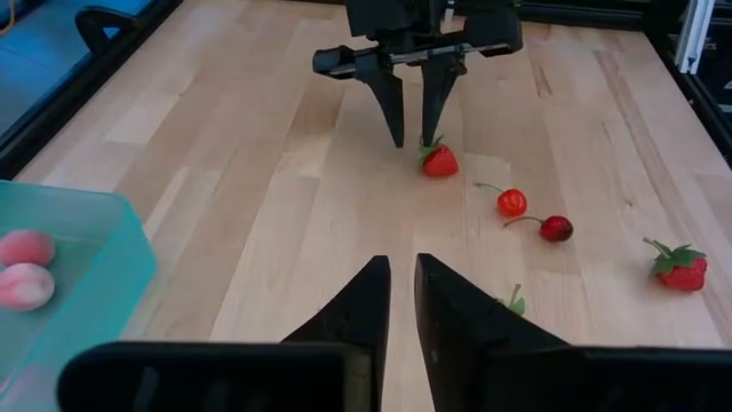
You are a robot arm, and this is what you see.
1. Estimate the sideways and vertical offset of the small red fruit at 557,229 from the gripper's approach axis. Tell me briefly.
The gripper should go 5.9in to the right and 2.6in down.
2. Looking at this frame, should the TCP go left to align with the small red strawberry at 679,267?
no
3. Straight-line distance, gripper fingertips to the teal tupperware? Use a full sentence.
Distance from the claw tips to the teal tupperware is estimated at 8.7in.
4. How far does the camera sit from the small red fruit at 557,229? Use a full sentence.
Seen from the camera, the small red fruit at 557,229 lies at a depth of 12.4in.
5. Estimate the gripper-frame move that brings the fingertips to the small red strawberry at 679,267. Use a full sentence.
It's 9.1in to the right, 3.3in down and 6.2in forward in the gripper's frame.
